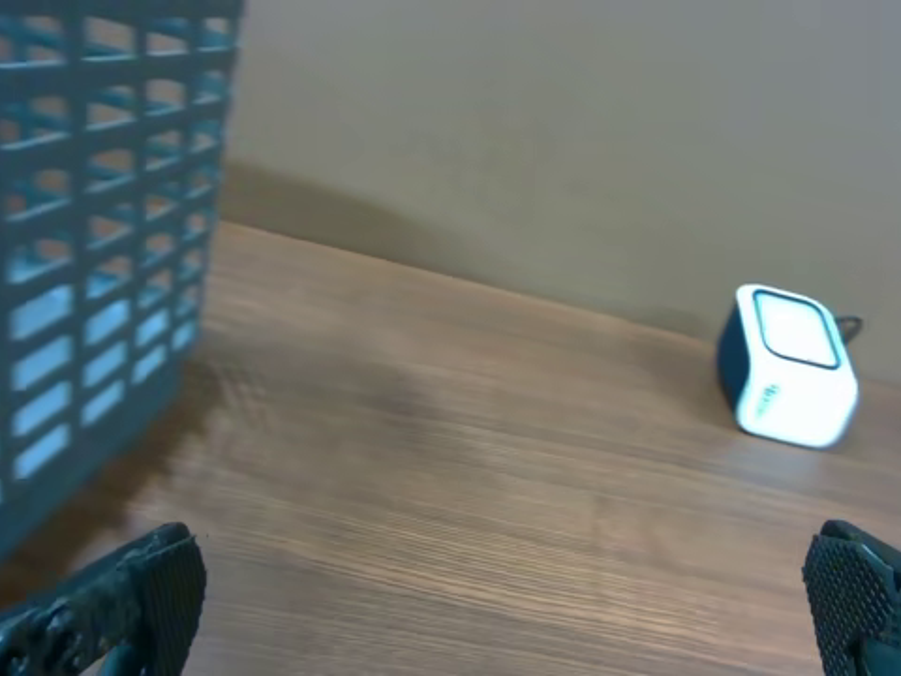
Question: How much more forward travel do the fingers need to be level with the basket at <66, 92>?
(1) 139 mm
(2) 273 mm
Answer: 1

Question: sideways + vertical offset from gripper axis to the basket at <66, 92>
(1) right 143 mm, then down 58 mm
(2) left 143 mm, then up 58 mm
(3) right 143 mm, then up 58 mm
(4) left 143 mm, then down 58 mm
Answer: 2

